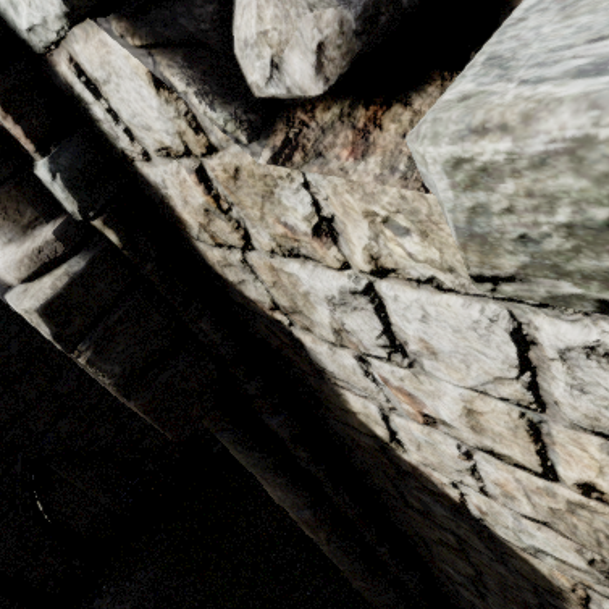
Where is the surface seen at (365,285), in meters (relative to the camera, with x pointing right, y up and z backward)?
(0.18, 0.05, -1.66)

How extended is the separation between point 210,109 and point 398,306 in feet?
2.65

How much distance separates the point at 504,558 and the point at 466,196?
2.62 metres

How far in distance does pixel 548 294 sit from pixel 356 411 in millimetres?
1730

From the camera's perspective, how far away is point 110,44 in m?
1.50

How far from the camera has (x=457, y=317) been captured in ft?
4.86

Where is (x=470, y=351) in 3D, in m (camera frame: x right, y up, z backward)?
(0.47, -0.14, -1.58)

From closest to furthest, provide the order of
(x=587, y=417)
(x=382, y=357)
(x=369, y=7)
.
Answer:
(x=369, y=7) < (x=587, y=417) < (x=382, y=357)

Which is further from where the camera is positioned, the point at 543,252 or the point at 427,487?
the point at 427,487

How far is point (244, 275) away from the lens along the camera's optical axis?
2.28 meters

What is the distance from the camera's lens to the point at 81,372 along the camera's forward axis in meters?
7.37

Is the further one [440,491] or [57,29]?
[440,491]

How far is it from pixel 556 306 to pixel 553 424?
0.55m

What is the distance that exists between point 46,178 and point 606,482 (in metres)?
2.32

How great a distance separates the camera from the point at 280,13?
4.23 ft

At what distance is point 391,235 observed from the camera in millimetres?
1379

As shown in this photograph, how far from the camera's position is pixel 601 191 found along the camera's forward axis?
2.96 feet

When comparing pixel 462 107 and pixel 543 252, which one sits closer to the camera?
pixel 462 107

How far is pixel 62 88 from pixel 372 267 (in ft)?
4.63

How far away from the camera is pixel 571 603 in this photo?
2809 mm

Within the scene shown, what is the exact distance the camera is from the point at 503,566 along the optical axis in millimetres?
3124

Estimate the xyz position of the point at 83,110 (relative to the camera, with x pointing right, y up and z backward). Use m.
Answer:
(-0.88, 0.77, -2.00)

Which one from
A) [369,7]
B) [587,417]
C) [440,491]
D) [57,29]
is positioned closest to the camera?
[369,7]
